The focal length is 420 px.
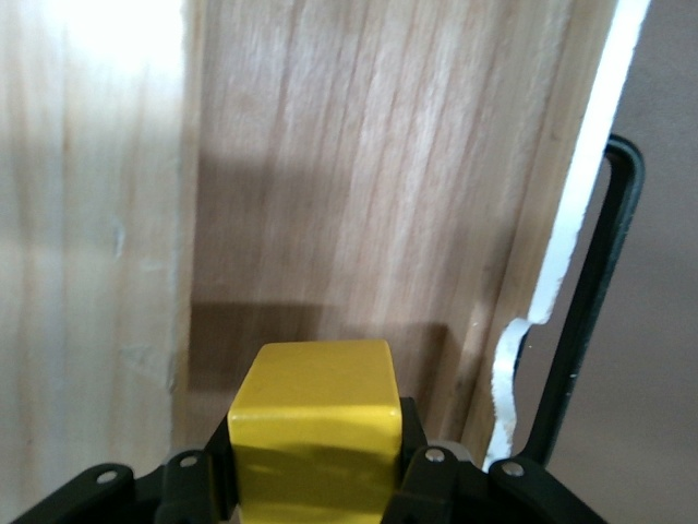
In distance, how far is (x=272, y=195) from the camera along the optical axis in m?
0.211

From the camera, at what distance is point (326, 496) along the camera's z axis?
0.123 meters

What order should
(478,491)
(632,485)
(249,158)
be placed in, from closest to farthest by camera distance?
(478,491) < (249,158) < (632,485)

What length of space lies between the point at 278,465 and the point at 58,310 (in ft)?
0.313

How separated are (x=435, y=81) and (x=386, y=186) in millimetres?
52

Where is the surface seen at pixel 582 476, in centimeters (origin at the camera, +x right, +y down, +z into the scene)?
(20.3, 18.7, 36.8)

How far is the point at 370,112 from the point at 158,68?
0.330 ft

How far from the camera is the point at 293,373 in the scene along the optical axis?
0.462 feet

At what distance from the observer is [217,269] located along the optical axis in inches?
8.80

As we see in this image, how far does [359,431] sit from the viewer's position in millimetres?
118

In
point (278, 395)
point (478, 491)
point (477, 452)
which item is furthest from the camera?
point (477, 452)

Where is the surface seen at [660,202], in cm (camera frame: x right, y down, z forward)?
(22.5, -4.5, 30.5)

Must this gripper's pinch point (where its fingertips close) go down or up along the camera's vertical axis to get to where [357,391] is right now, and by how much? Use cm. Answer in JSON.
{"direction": "up", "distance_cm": 2.1}

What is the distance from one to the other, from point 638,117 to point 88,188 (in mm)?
334

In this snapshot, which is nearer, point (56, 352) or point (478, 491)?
point (478, 491)

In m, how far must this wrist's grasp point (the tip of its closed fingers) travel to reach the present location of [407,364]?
0.077

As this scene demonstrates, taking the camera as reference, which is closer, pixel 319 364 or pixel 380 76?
pixel 319 364

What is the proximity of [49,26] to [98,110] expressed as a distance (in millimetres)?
25

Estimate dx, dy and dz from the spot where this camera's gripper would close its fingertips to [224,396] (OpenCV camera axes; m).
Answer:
(-0.063, 0.017, 0.080)

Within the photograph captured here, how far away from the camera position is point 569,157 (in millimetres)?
130

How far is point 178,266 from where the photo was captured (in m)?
0.138

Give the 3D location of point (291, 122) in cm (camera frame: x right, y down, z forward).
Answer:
(-2.9, -6.7, 20.1)

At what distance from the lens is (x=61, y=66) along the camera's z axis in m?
0.124

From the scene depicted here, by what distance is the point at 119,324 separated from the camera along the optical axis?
0.146 m

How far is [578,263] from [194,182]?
154 millimetres

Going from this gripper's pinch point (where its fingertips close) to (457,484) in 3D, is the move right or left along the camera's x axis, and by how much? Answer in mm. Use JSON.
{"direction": "right", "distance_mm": 37}

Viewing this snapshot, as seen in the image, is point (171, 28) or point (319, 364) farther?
point (319, 364)
